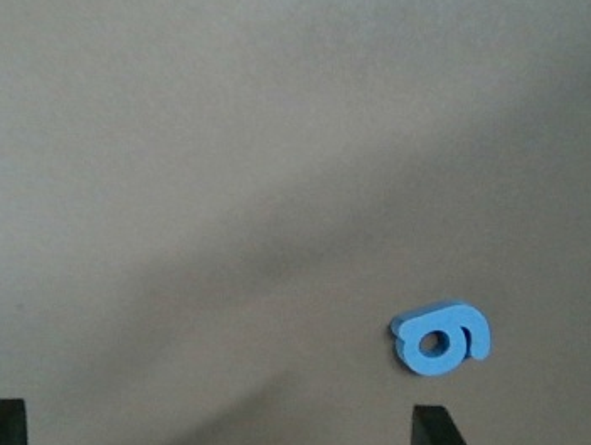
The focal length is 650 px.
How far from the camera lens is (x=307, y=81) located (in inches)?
8.94

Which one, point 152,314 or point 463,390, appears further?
point 463,390

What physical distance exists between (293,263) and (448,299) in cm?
6.0

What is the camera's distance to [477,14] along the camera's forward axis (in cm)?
23.3

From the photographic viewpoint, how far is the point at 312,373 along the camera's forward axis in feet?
0.80

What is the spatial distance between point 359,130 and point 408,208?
34 mm

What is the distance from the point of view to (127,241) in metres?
0.23

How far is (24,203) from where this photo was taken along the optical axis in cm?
21.7

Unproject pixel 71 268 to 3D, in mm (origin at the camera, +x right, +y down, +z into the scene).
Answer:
(-78, 16, 223)

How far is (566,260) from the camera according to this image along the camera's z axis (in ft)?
0.83

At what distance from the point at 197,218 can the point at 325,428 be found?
0.303 feet

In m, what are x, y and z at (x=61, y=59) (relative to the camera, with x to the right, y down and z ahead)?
(-0.079, -0.055, 0.212)

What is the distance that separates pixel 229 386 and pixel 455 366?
0.08 m

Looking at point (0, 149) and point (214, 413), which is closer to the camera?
point (0, 149)

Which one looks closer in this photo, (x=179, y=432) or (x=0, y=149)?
(x=0, y=149)

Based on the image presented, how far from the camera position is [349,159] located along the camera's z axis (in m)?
0.23

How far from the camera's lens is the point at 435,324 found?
24.1 cm

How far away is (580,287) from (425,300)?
62 millimetres

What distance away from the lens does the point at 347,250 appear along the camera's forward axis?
23.9 centimetres

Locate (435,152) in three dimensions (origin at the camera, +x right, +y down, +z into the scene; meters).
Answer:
(0.050, -0.026, 0.239)

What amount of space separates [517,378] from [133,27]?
192mm
